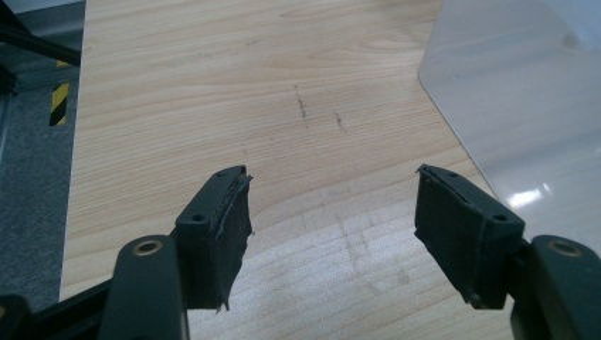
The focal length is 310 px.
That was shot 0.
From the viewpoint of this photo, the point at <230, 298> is 15.1 cm away.
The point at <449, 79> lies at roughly 18.4 cm from the camera.
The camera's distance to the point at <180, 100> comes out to 21.4 cm.
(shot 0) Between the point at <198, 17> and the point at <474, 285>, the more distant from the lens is the point at <198, 17>.
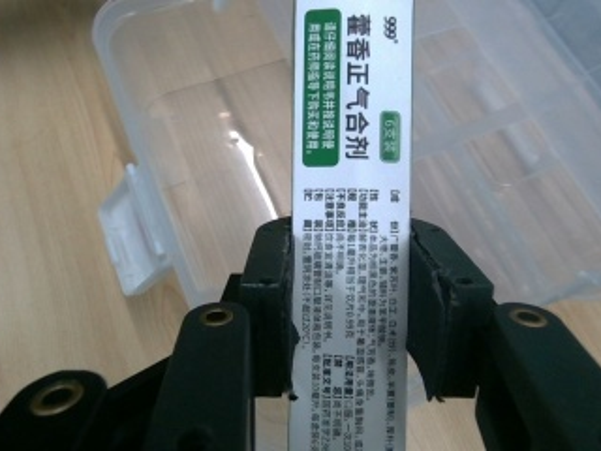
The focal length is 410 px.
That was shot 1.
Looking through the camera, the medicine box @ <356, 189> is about 9.5 cm away.
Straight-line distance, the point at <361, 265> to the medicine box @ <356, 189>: 1.8 cm.
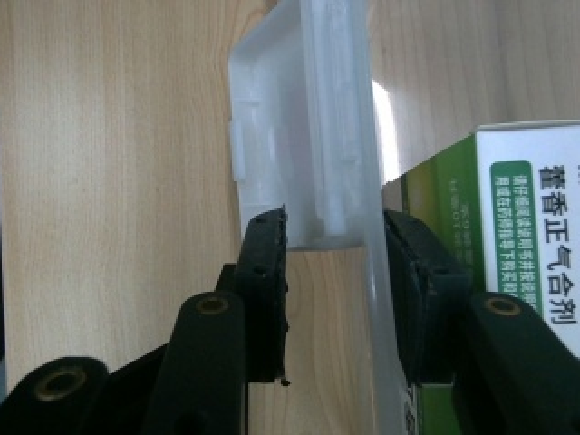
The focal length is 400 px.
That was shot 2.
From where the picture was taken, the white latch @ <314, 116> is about 8.1 cm away.
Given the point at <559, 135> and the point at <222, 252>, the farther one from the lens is the point at <222, 252>.
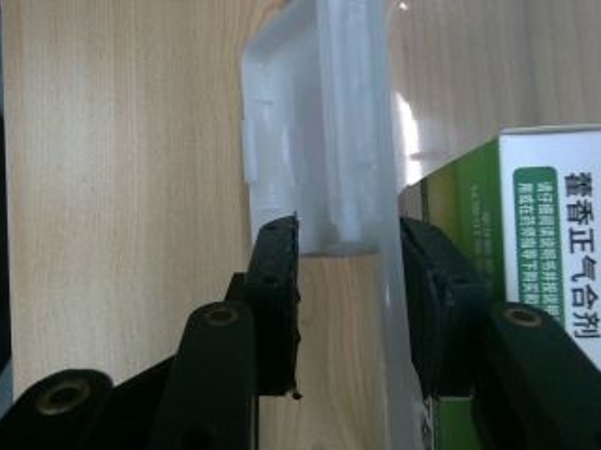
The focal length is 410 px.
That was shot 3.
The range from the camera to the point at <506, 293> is 7.7 cm.
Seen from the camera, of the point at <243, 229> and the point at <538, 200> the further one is the point at <243, 229>.
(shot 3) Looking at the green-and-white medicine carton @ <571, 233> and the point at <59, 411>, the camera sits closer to the point at <59, 411>.
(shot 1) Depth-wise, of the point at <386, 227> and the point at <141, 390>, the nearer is the point at <141, 390>.
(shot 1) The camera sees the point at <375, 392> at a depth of 9.3 cm.
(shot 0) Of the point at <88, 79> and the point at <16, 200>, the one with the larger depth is the point at <16, 200>.
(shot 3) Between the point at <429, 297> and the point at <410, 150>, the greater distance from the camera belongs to the point at <410, 150>.
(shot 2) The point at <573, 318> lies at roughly 8.0 cm from the camera.
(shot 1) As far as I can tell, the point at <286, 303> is 7.9 cm from the camera.
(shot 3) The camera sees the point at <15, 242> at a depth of 18.6 cm.
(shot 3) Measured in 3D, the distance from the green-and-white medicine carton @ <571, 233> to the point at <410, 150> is 10.4 cm.
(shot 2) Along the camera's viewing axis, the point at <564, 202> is 8.0 cm out.
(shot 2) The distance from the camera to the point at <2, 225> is 18.4 cm.
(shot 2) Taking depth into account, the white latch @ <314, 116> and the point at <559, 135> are 5.2 cm apart.
